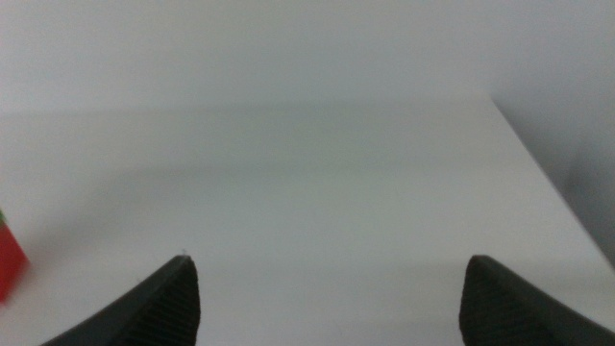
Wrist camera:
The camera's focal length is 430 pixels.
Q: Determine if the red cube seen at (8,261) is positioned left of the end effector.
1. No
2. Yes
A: 2
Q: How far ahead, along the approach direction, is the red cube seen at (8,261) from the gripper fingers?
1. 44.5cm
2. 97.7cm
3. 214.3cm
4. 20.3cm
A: 4
